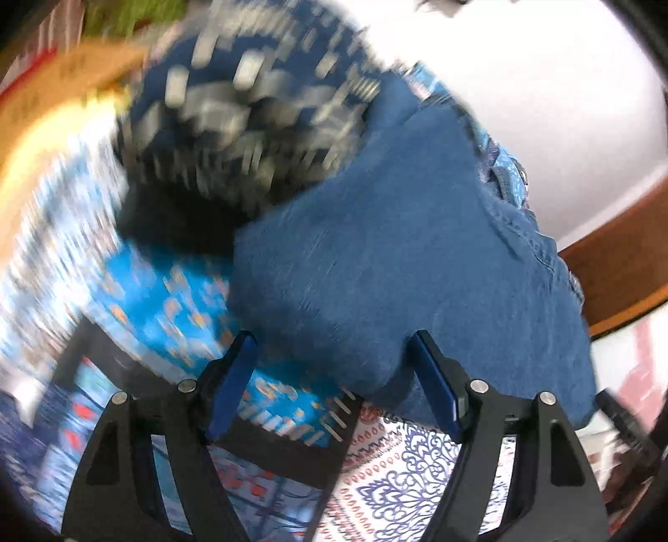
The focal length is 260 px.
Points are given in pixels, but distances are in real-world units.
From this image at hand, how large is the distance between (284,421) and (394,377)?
0.07 m

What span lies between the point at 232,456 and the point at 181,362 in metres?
0.06

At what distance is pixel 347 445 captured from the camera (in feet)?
0.46

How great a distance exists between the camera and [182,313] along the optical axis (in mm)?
135

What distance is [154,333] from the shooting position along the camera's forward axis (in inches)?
4.75

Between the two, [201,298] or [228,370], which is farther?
[201,298]

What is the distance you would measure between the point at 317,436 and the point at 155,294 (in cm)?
13.3

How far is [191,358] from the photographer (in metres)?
0.13

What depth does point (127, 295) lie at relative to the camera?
0.12m

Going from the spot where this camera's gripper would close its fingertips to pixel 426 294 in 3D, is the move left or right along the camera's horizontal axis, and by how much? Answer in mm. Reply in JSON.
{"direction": "right", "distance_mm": 49}

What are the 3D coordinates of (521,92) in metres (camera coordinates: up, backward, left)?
(0.895, -0.793, -0.937)

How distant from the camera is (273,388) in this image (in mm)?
139

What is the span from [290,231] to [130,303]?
11.2cm

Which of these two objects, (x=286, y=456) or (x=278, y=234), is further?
(x=286, y=456)

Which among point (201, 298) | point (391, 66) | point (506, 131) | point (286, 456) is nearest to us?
point (286, 456)

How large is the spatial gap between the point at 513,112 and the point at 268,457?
1569mm

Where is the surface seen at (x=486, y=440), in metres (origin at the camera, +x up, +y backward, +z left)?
(-0.044, -0.046, -0.039)

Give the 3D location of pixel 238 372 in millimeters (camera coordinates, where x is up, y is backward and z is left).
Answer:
(-39, -85, 36)

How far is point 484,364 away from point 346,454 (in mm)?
109

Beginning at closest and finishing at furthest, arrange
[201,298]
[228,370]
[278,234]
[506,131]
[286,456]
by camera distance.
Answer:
1. [228,370]
2. [278,234]
3. [286,456]
4. [201,298]
5. [506,131]

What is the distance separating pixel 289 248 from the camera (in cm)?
10.0

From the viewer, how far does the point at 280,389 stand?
14.1 cm

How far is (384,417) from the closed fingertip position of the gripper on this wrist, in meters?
0.09

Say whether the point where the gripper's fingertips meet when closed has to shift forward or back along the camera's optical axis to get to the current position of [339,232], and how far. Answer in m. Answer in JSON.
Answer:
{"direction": "back", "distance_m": 0.023}

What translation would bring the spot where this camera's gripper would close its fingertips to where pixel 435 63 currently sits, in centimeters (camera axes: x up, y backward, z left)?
(99.0, -70.5, -46.4)

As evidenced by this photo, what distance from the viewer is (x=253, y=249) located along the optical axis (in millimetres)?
98

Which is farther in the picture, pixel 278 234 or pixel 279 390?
pixel 279 390
